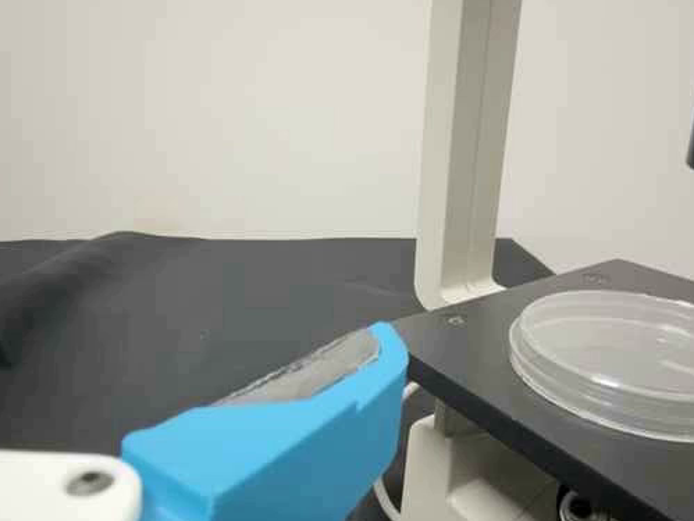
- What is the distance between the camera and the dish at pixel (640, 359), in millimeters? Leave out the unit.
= 226
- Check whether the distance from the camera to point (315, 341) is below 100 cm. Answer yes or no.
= yes
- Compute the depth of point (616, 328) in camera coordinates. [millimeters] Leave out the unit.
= 244
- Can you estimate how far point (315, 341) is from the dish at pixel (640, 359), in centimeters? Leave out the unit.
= 37.3
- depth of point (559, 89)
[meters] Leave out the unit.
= 0.742
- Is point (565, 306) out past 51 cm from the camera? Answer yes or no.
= no
